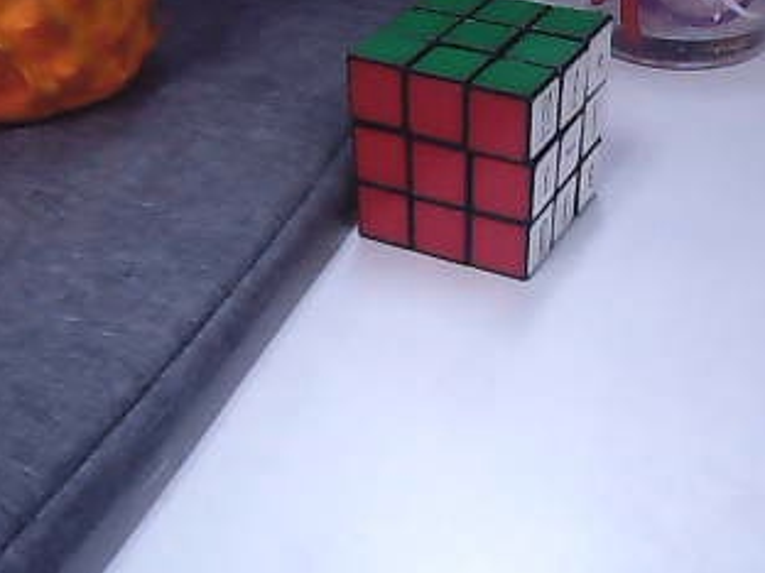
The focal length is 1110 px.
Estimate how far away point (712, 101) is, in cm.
40.4
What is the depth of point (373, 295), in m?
0.320
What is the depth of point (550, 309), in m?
0.312
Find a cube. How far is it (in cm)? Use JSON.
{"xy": [479, 99], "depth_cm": 29.2}
